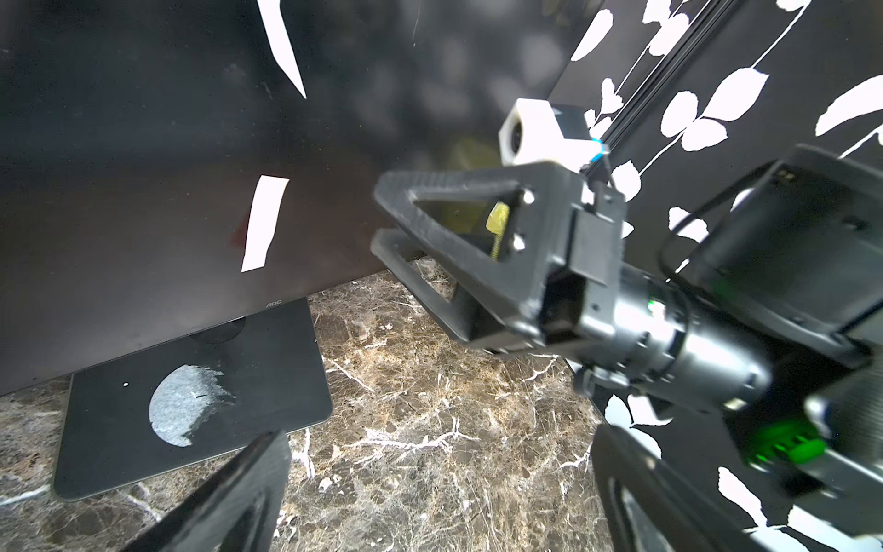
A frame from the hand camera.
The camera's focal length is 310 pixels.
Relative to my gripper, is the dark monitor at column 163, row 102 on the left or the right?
Left
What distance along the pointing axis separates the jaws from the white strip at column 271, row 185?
15.6 centimeters
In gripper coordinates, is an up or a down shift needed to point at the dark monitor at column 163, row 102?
Up
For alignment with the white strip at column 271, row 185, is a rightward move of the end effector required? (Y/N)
N
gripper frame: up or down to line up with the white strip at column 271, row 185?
Up
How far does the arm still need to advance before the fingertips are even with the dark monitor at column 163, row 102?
10.8 centimeters
